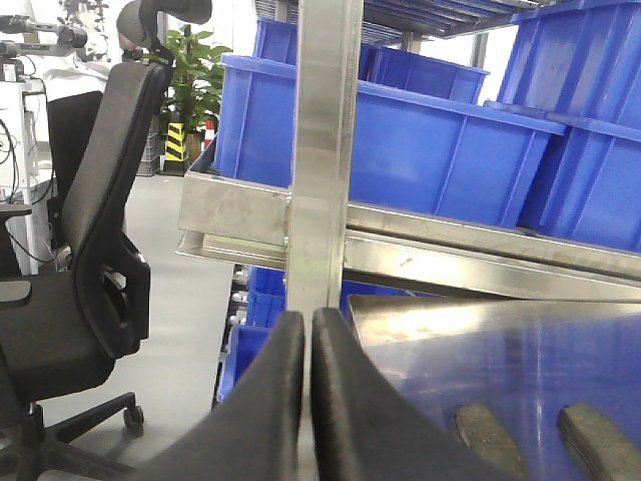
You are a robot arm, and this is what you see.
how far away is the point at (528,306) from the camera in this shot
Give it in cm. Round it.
58 cm.
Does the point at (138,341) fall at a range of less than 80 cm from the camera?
No.
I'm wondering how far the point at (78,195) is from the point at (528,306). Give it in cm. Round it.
91 cm.
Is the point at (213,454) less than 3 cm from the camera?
No.
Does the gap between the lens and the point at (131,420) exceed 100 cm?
Yes.
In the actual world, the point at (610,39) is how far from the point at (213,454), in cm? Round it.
73 cm.
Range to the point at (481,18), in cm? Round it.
148 cm.
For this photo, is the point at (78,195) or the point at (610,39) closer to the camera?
The point at (610,39).
